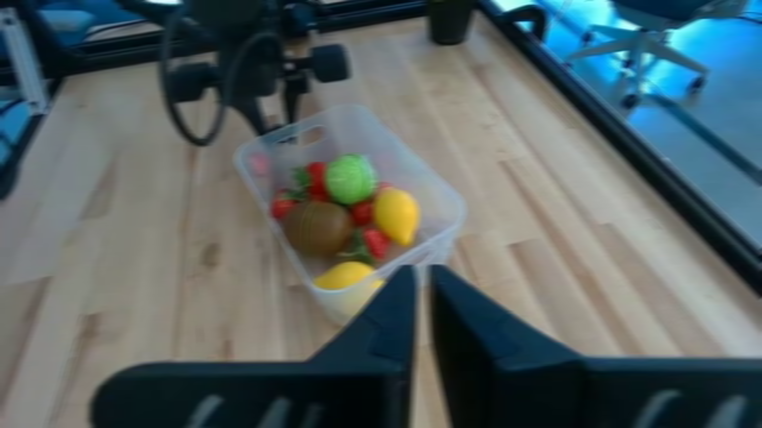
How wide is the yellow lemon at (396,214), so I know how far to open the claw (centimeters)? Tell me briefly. Looks like 4.2 cm.
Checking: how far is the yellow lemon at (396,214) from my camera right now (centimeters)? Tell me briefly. 32.9 cm or so.
